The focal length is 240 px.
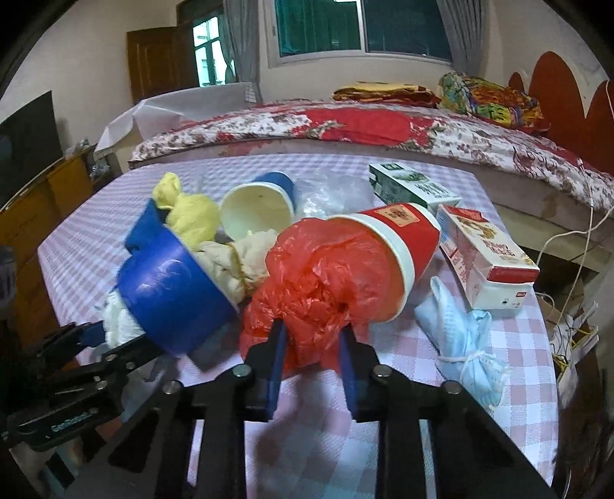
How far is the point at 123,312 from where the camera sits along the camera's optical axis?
0.370 ft

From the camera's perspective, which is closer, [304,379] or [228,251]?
[304,379]

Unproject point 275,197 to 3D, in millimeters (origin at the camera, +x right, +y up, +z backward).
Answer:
(-30, 60, -201)

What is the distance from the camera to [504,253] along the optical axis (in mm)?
120

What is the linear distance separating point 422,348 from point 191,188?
46.8 centimetres

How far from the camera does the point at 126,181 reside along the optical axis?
585mm

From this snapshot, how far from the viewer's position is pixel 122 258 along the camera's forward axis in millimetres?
255

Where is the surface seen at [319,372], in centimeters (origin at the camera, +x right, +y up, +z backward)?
(0.6, -6.5, -13.1)

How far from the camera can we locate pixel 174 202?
189 mm

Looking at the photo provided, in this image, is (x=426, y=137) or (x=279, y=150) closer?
(x=426, y=137)

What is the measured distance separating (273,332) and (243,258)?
0.070m

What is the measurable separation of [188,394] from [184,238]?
15.0 centimetres

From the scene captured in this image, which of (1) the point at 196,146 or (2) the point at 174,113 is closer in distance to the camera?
(1) the point at 196,146

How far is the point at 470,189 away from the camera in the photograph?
301mm

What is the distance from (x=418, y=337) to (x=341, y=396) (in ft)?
0.209

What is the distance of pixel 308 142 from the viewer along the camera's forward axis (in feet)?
1.609

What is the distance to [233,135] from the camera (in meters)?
0.539

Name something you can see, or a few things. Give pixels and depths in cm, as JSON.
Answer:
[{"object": "tissue", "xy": [119, 319], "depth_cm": 11.1}, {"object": "crumpled red plastic bag", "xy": [319, 276], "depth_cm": 11.0}, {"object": "bed", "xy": [345, 123], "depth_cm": 45.6}, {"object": "tied light blue mask", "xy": [464, 338], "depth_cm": 10.1}, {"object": "red paper cup", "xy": [403, 238], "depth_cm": 12.8}]
